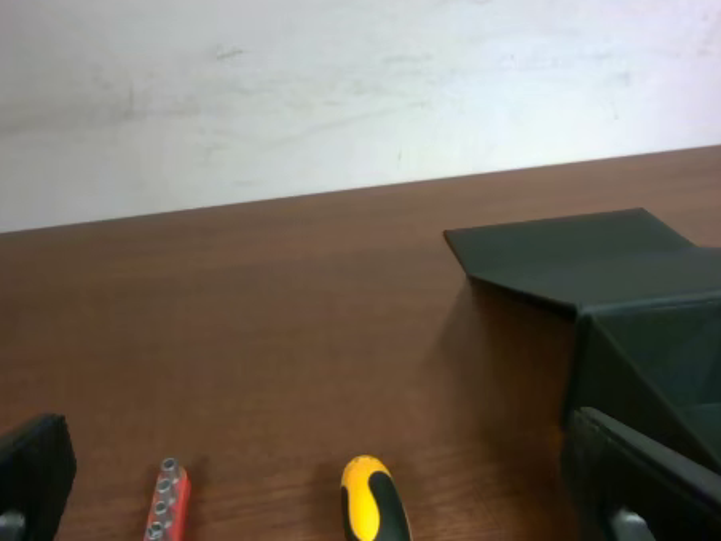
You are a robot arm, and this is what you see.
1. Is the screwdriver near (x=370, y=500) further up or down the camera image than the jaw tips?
down
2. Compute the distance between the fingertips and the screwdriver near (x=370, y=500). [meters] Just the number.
0.167
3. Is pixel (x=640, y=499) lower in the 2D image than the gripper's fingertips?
yes
